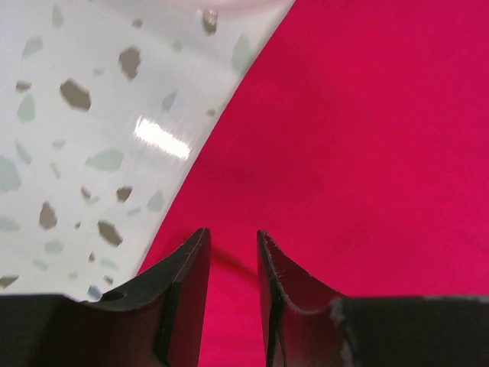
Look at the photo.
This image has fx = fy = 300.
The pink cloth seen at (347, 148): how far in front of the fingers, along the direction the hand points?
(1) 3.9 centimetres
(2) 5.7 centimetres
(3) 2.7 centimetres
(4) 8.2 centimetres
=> (2)
